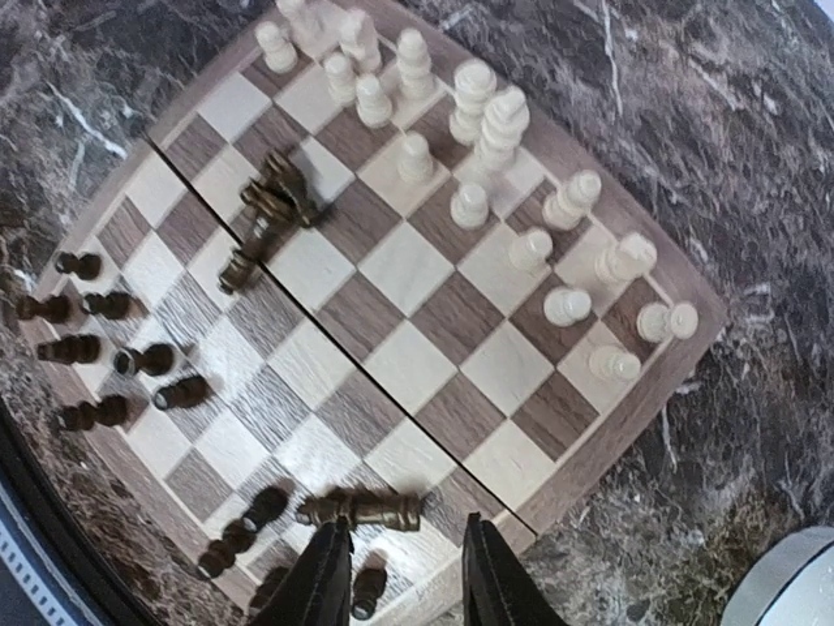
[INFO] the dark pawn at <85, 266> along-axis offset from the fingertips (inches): 4.8
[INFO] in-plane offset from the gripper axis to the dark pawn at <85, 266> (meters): 0.169 to the left, 0.026 up
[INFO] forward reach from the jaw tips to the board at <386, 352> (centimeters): 10.2
